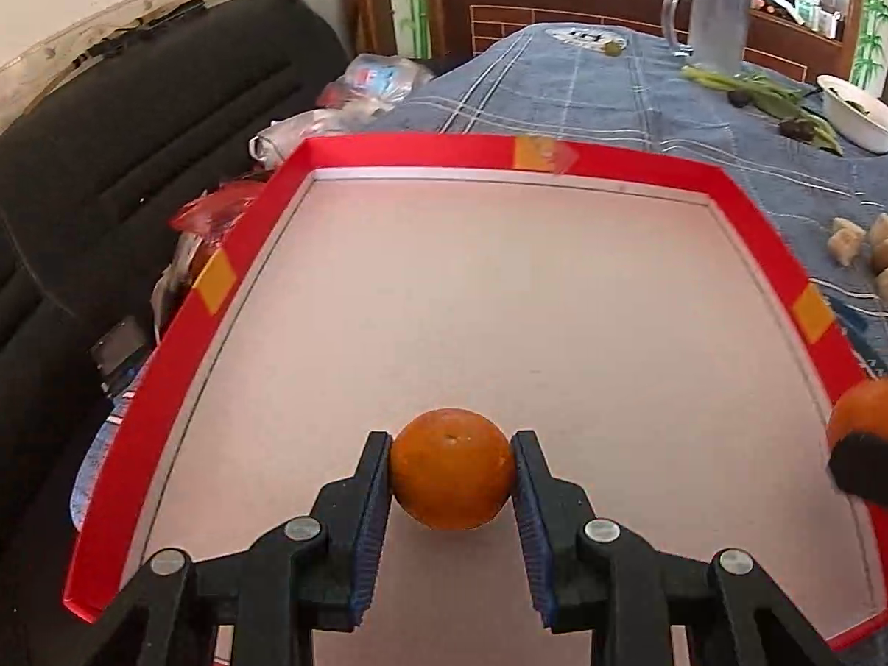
Question: i need the depth for the red-rimmed white tray at x=619, y=307
Answer: 183 millimetres.

Question: To grasp the orange at x=451, y=463, what opening width is needed?
Answer: 30 millimetres.

Question: What's the z-distance of the orange at x=451, y=463 from the camera?
Answer: 101 millimetres.

